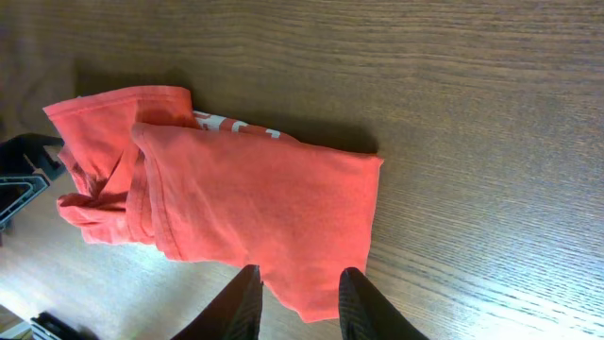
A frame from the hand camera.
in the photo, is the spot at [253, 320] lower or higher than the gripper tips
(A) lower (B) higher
(A)
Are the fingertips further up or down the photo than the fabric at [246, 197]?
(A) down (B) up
(A)
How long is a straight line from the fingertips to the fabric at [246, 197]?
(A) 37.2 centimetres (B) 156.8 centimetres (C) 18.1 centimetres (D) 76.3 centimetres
(C)
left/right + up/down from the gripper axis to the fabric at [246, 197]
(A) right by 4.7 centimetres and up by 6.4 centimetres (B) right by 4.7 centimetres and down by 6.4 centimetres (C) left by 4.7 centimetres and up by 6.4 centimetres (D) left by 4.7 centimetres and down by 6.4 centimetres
(D)
